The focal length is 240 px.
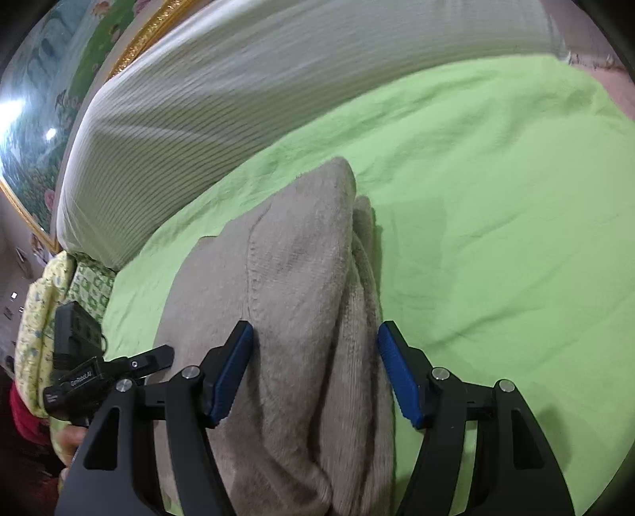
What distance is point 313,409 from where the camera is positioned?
96mm

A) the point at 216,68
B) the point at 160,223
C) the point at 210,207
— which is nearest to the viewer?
the point at 216,68

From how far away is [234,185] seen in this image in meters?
0.327

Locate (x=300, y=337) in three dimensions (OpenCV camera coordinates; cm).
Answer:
(-0.7, 3.0, 10.3)

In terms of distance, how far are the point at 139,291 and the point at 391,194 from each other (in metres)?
0.485

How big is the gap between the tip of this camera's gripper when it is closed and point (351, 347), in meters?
0.029

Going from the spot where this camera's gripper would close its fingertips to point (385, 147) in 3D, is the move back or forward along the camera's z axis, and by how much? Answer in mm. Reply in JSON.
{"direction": "forward", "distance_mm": 81}

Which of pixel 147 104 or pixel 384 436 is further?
pixel 147 104

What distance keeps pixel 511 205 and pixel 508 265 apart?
0.044 meters

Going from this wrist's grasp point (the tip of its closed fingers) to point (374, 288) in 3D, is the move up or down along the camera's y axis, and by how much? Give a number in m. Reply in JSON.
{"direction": "up", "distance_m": 0.025}

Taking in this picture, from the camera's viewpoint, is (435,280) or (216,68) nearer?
(435,280)

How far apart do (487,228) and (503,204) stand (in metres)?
0.024

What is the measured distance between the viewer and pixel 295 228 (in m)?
0.133

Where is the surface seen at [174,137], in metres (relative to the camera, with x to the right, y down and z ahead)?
(-0.219, -0.200, 0.290)

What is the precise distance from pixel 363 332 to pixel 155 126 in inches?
15.89

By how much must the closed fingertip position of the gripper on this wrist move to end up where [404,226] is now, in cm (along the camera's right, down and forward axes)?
(5.7, -6.4, 2.5)

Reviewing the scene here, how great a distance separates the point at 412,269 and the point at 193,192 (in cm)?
37.8

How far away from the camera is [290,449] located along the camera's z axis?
0.276 feet

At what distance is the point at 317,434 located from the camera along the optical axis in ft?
0.301

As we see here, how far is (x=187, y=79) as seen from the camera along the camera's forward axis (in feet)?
0.759

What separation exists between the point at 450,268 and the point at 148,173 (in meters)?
0.455

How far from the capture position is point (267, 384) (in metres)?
0.099

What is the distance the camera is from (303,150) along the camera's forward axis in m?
0.282

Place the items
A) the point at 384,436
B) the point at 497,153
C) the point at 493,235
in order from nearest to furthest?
1. the point at 384,436
2. the point at 493,235
3. the point at 497,153

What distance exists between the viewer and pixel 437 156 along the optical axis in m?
0.169

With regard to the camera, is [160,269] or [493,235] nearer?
[493,235]

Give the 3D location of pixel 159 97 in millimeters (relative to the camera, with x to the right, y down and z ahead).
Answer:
(-236, -254, 241)
